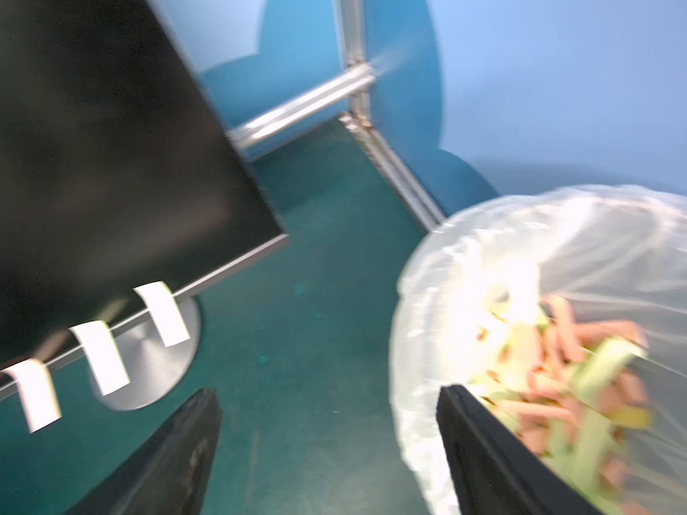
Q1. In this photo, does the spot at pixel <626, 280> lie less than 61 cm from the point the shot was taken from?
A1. Yes.

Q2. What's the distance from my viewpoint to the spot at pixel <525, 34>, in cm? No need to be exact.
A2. 27 cm.

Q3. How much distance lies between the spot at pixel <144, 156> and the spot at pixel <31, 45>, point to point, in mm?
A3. 73 mm.

